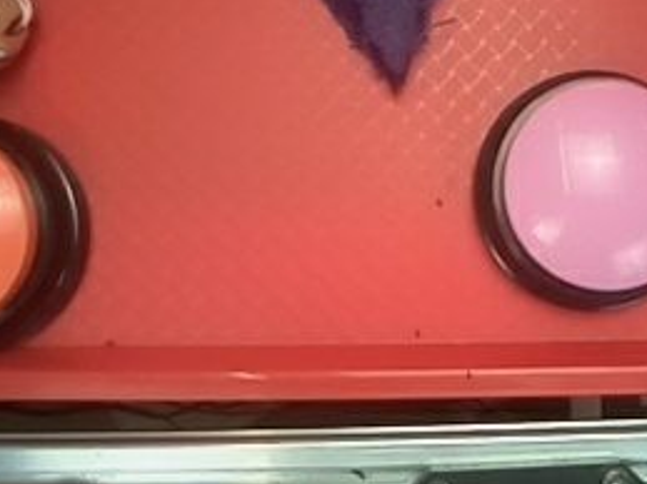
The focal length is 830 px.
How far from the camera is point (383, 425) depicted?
0.298 m

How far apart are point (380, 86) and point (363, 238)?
0.188ft

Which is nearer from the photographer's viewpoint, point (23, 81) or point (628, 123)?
point (628, 123)

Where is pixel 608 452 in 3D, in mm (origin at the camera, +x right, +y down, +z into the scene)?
(98, 74, 276)

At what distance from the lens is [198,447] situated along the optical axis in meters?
0.298

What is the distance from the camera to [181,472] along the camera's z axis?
0.300 m

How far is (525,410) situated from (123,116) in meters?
0.185

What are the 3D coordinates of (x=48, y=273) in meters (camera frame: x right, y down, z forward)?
(-0.096, 0.011, 0.304)

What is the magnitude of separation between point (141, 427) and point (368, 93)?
148 mm

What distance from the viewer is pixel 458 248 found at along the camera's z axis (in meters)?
0.303

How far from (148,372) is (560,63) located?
0.621ft

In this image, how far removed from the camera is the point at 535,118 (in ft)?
0.886

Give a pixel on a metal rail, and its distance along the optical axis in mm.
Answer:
(276,465), 294 mm

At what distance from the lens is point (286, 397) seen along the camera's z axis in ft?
0.986

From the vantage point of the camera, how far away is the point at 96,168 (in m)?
0.321

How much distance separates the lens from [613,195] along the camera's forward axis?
265mm
